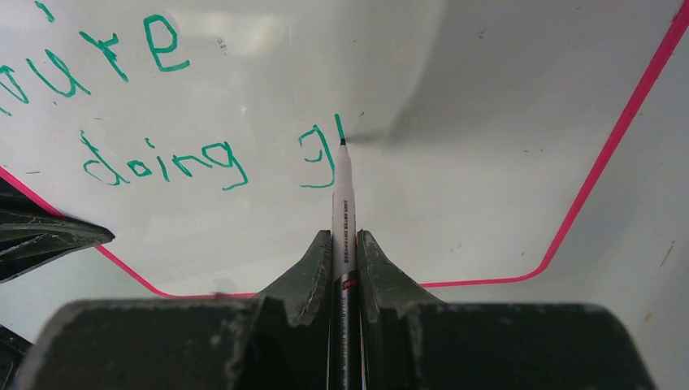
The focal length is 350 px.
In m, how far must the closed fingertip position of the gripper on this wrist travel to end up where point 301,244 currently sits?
0.12

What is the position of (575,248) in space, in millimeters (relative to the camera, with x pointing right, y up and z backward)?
(196, -44, -298)

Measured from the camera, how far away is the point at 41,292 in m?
0.38

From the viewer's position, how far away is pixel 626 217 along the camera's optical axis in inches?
10.55

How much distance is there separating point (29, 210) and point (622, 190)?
1.330ft

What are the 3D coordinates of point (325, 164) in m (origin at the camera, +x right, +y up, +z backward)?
(-0.013, 0.018, -0.200)

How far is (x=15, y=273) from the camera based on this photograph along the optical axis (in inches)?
9.65

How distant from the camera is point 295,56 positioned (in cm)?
15.1

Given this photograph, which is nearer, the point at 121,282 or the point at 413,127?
the point at 413,127

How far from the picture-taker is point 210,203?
0.23 metres

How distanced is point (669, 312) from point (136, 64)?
0.43 m

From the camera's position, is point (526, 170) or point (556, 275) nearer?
point (526, 170)

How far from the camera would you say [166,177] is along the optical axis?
21.0 centimetres

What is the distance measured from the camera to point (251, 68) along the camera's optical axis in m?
0.15

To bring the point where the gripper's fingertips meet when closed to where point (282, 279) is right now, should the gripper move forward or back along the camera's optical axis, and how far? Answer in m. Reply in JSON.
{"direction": "back", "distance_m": 0.056}

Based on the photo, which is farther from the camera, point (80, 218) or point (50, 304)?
point (50, 304)

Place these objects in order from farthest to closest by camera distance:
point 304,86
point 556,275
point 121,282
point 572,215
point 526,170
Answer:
point 121,282
point 556,275
point 572,215
point 526,170
point 304,86

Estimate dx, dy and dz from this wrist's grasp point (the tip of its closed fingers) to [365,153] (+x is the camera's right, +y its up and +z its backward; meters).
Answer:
(0.010, 0.041, -0.043)

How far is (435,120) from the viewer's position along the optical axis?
6.90 inches

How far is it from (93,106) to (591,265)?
379 millimetres

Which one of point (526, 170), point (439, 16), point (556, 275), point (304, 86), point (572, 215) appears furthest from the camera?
point (556, 275)

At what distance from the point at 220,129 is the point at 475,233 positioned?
182 millimetres

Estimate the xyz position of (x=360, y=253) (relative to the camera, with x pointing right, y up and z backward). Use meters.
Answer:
(0.004, -0.020, -0.122)

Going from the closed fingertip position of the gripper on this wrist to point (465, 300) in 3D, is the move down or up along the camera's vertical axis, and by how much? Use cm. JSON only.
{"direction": "down", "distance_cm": 7.9}

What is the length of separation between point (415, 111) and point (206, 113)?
0.10 meters

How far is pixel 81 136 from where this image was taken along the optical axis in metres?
0.19

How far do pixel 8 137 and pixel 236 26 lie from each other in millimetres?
150
